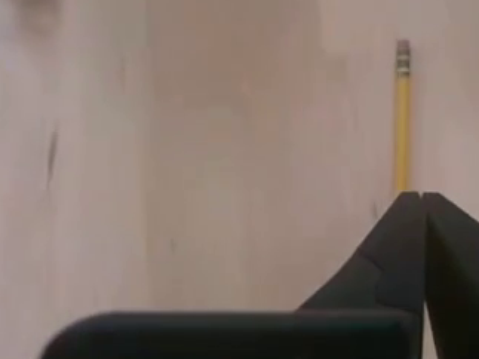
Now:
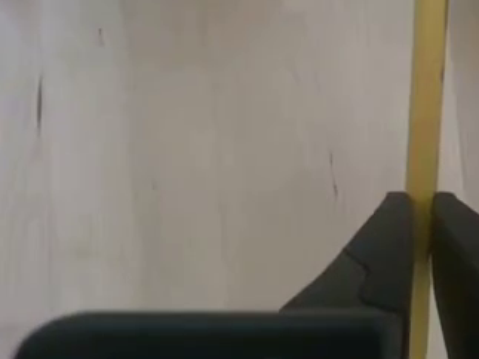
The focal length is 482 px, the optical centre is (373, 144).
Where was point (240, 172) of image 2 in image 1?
[271, 227]
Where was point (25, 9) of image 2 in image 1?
[47, 53]
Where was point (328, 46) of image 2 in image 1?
[369, 86]
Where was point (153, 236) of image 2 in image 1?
[167, 303]
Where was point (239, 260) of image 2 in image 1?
hidden
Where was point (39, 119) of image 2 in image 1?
[49, 169]
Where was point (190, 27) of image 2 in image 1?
[220, 68]
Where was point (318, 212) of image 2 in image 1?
hidden
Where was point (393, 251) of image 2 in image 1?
on the gripper
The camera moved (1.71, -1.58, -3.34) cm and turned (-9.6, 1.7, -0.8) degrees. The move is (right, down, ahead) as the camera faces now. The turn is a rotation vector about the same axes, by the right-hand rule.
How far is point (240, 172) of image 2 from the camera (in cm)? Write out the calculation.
Same point in image 1: (271, 227)
Lens distortion: small
Corrected for the turn = (271, 227) rotated by (9.6, -1.7, 0.8) degrees = (257, 144)
Disparity in y = 144 - 172 = -28 px
Pixels from centre = 144 - 144 = 0 px
Depth = (focal length * move down - pixels from centre * move ahead) / disparity = (482 * (-1.58) - 0 * (-3.34)) / (-28) = (-761.56 - 0) / (-28) = -761.56 / (-28) = 27.2 cm
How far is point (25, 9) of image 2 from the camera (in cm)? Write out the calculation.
Same point in image 1: (47, 53)
Lens distortion: small
Corrected for the turn = (47, 53) rotated by (9.6, -1.7, 0.8) degrees = (11, -42)
Disparity in y = -42 - 9 = -51 px
Pixels from centre = -42 - 144 = -186 px
Depth = (focal length * move down - pixels from centre * move ahead) / disparity = (482 * (-1.58) - (-186) * (-3.34)) / (-51) = (-761.56 - 621.24) / (-51) = -1382.8 / (-51) = 27.1 cm
